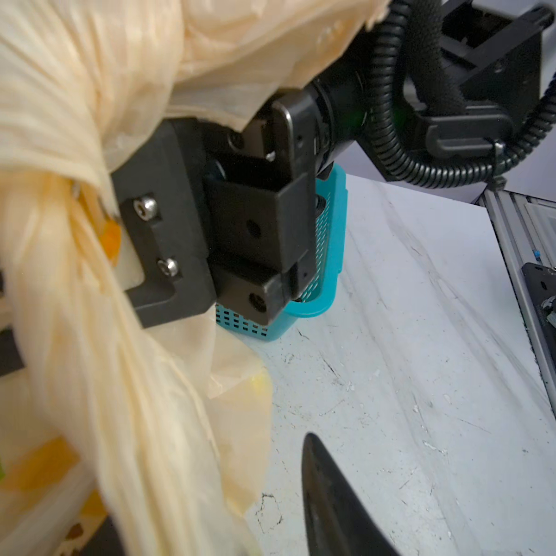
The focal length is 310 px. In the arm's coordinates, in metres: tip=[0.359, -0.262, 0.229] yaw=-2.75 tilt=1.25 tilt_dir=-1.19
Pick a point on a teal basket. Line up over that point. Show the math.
Teal basket: at (319, 294)
Spot straight below the gripper: (230, 549)
Gap right in the image: about 0.075 m
Gap up in the image: about 0.153 m
Image right, in the arm's axes = (cos(yaw), sin(yaw)) = (cos(-2.75), sin(-2.75)) = (-0.924, -0.382)
Image up, in the arm's axes = (-sin(yaw), cos(yaw)) = (0.382, -0.924)
Move = gap right * image right + gap up * image up = 0.075 * (-0.924, -0.382) + 0.153 * (0.382, -0.924) = (-0.011, -0.170) m
Goal = tip + move = (0.359, -0.262) + (-0.011, -0.170) = (0.348, -0.432) m
Length of the move = sqrt((-0.011)^2 + (-0.170)^2) = 0.170 m
Lined up before moving (within 0.02 m)? 0.170 >= 0.02, so no
